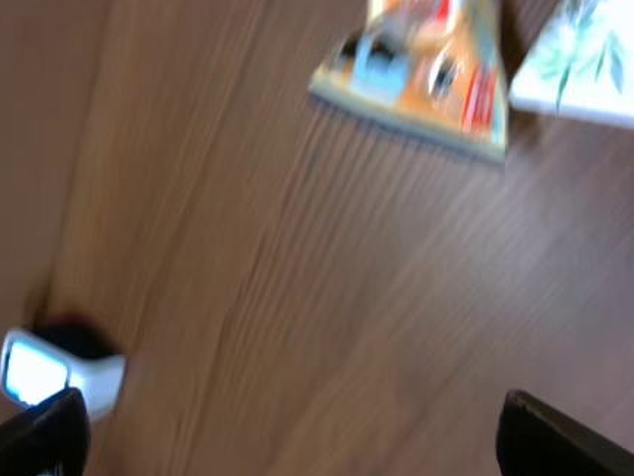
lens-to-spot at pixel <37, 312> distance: 64.6 centimeters
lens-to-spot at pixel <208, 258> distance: 47.0 centimeters
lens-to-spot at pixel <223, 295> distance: 47.2 centimeters
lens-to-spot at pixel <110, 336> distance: 57.6 centimeters
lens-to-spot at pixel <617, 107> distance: 26.1 centimeters
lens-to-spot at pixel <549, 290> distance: 32.9 centimeters
